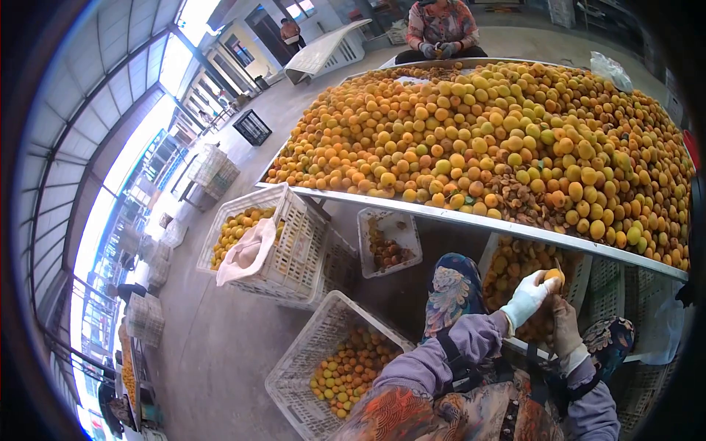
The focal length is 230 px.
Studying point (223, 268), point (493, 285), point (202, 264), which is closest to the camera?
point (223, 268)

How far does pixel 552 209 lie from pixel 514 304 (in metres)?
0.273

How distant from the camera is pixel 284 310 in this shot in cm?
113.5

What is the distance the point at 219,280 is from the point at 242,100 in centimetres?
793.5

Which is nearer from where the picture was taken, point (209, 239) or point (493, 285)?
point (493, 285)

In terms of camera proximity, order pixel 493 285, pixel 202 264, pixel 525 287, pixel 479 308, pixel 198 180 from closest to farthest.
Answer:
pixel 525 287, pixel 479 308, pixel 493 285, pixel 202 264, pixel 198 180

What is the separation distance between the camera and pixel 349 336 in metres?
0.890

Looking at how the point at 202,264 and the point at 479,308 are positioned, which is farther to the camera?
the point at 202,264

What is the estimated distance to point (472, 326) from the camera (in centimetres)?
31.5

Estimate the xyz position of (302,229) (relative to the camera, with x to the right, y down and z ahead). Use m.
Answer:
(-0.217, 0.015, 0.798)

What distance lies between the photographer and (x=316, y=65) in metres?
2.786

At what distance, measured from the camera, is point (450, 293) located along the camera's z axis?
417 millimetres

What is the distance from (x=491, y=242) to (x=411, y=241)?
1.432 ft

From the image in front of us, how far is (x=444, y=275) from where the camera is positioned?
43.5 centimetres

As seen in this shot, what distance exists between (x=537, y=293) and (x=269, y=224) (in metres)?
0.708

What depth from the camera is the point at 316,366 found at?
83.7 centimetres

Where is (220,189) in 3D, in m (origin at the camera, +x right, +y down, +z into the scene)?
(-1.786, -0.459, 2.414)

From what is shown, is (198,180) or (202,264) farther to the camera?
(198,180)

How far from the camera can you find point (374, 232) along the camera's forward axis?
111.5 cm

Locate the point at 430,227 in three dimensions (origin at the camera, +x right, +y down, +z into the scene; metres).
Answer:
(0.275, 0.007, 0.894)

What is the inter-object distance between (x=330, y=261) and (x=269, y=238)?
1.121 feet

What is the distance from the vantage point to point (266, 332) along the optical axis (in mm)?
1116

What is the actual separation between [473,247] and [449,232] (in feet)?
0.382
